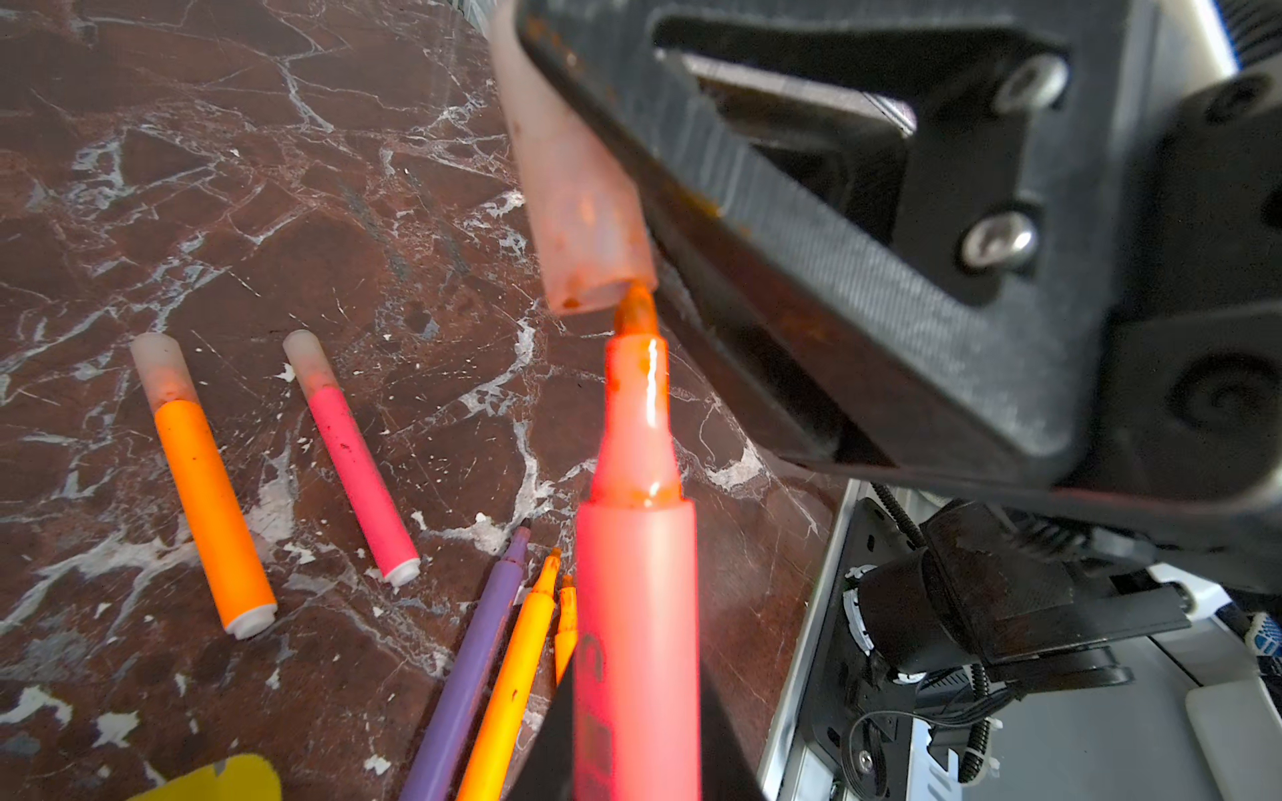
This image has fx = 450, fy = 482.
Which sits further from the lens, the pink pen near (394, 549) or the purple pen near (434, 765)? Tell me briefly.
It would be the pink pen.
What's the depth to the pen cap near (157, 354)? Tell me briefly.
19.9 cm, roughly.
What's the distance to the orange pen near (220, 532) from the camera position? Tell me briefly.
Roughly 17.7 cm from the viewpoint.
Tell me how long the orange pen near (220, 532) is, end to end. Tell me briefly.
Estimated 13.6 cm.
